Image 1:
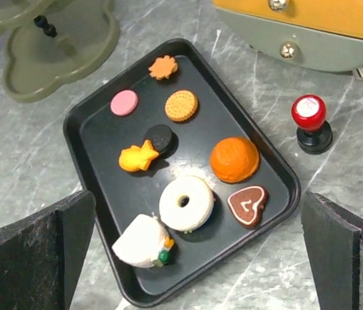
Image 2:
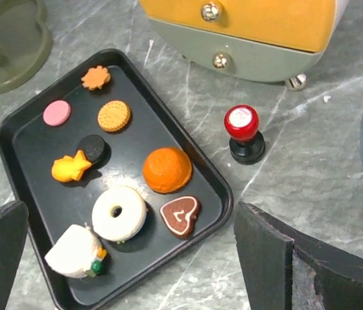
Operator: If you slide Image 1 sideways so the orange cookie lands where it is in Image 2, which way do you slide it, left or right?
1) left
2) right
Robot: 1) left
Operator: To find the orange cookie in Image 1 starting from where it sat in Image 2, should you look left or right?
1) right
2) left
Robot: 1) right
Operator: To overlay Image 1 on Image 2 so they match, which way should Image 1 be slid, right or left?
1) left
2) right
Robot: 1) left
